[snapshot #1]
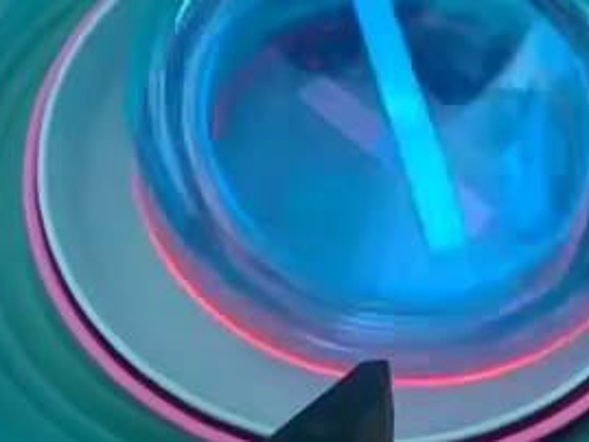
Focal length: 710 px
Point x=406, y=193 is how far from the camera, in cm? 20.1 centimeters
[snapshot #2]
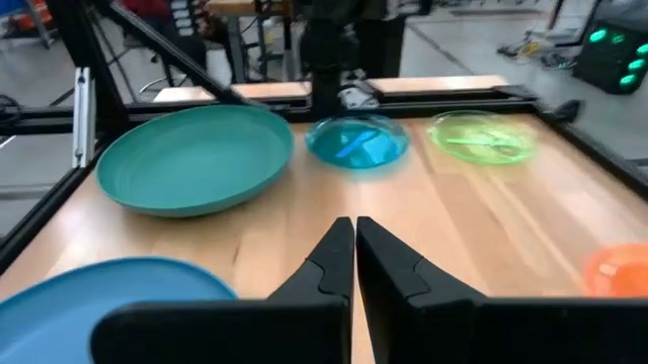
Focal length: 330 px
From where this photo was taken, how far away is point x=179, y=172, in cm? 44.7 centimeters
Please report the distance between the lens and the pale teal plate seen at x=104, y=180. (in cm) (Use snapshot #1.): 20.6 centimeters
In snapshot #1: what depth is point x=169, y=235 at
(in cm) 19.1 centimeters
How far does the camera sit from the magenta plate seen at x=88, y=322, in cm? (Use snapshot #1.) 18.5 centimeters
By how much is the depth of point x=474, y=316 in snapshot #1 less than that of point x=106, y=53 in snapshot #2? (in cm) 33.0 centimeters
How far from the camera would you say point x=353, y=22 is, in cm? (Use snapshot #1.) 23.0 centimeters
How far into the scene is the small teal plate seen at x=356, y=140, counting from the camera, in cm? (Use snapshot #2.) 50.0 centimeters
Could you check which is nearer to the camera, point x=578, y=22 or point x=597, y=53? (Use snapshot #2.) point x=597, y=53
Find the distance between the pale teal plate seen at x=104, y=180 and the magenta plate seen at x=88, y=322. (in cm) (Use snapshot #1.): 4.1 centimeters
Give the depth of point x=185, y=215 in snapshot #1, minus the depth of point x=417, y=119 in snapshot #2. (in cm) -37.8 centimeters
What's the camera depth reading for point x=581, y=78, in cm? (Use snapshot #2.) 297.5 centimeters
